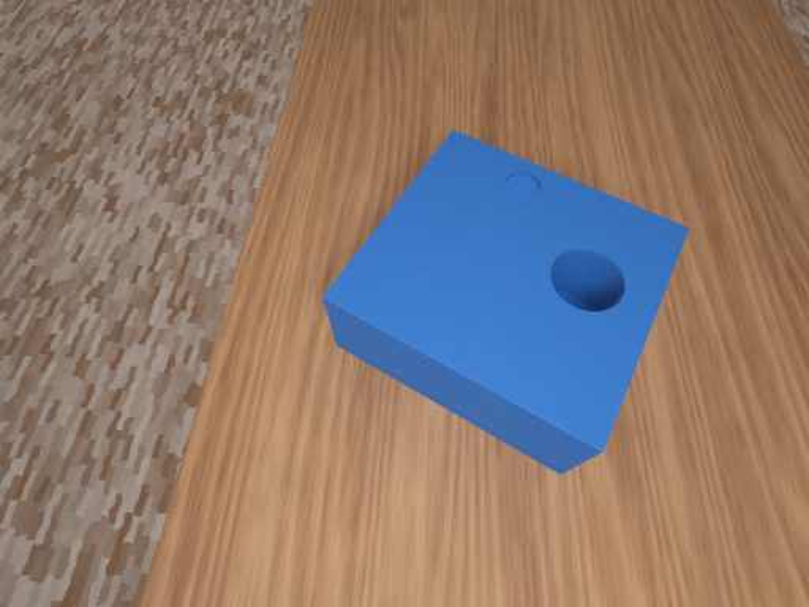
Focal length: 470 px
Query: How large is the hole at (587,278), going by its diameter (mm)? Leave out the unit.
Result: 42
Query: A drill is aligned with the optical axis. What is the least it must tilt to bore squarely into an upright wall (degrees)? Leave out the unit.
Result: 62
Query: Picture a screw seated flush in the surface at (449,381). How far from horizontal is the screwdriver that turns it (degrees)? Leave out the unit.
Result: 0
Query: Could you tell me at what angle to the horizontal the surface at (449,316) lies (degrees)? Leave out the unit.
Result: 0
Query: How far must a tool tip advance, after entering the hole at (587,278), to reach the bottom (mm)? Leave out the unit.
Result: 50
